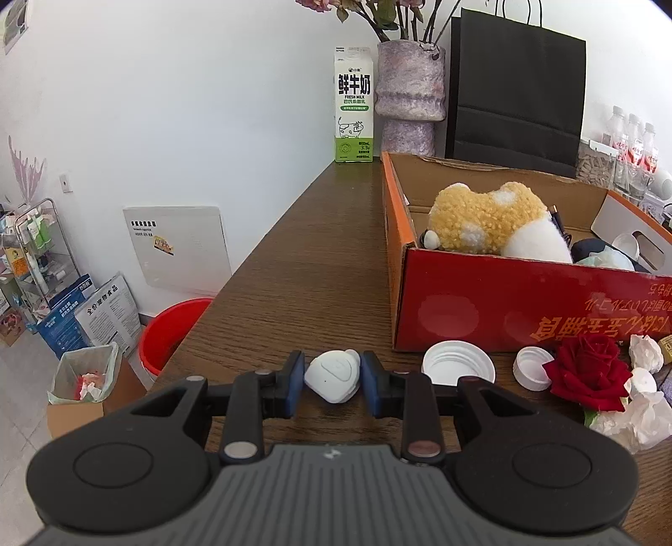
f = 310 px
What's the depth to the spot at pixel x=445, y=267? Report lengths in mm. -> The spot at pixel x=445, y=267 sits about 141 mm away.
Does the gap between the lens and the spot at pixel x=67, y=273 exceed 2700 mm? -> No.
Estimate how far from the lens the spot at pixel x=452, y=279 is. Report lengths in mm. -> About 145 mm from the camera.
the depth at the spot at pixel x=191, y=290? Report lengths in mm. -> 1037 mm from the camera.
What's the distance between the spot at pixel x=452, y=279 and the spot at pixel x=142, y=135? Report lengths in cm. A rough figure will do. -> They're about 96 cm apart.
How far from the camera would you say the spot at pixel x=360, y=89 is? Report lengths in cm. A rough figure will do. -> The camera is 50 cm from the spot at pixel x=360, y=89.
